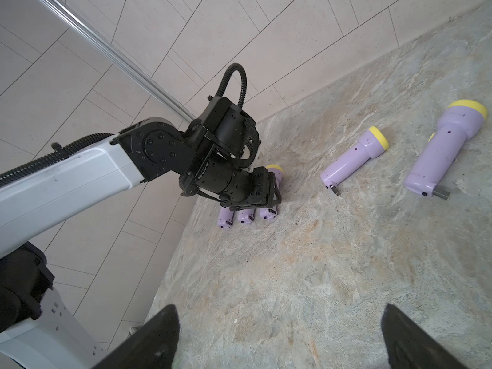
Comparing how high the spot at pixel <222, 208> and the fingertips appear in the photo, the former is higher.
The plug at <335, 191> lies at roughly 0.382 metres from the camera.
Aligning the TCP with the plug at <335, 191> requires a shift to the right.
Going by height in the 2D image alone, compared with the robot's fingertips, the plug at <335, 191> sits higher.
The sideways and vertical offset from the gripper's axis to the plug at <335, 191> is 0.106 metres to the right and 0.076 metres down.
